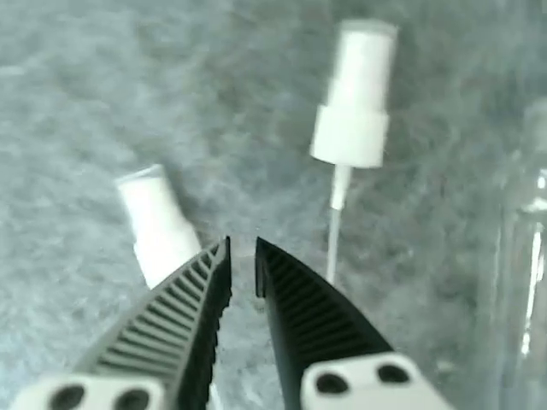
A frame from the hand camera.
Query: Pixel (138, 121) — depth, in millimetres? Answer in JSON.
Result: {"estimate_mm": 132}
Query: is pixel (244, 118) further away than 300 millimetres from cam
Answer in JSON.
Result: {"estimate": false}
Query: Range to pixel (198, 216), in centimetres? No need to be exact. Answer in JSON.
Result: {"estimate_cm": 14}
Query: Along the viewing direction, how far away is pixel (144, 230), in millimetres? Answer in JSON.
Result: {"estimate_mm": 144}
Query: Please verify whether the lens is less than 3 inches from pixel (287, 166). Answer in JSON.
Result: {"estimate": false}
